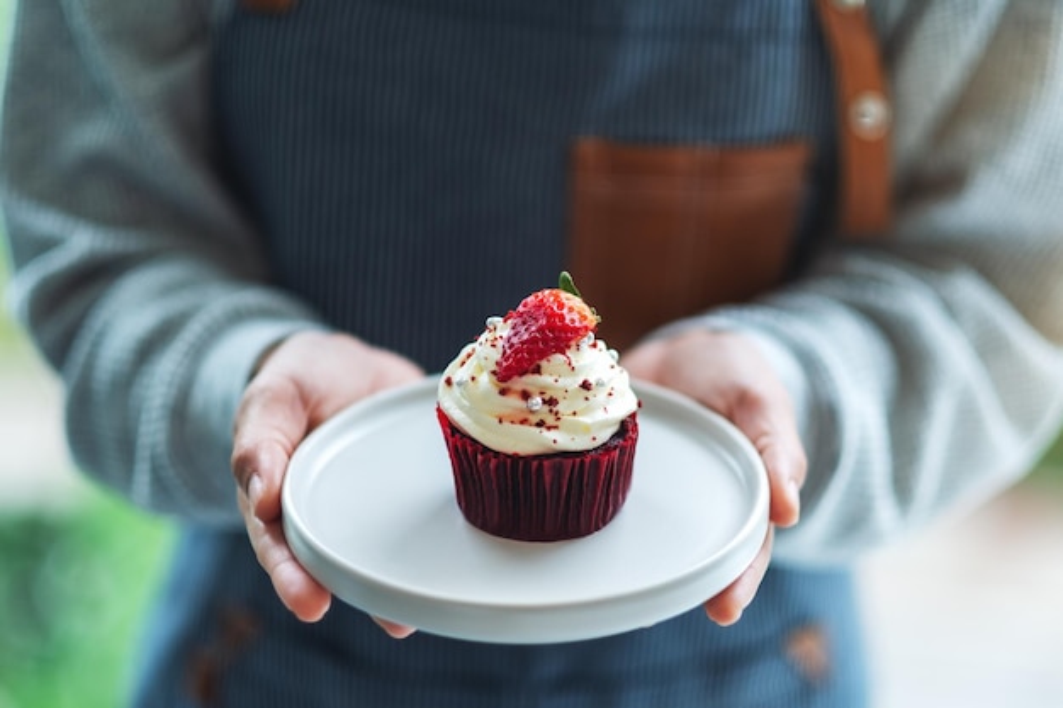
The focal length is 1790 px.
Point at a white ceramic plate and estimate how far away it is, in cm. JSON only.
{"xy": [508, 583], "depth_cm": 58.3}
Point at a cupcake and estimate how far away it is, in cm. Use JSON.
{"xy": [539, 423], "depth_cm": 63.0}
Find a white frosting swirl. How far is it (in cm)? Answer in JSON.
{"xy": [537, 398], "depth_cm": 62.9}
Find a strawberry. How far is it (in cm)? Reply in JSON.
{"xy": [544, 328], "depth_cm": 62.8}
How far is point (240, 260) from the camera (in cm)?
78.8
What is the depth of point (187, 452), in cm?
70.2
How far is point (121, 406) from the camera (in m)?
0.73
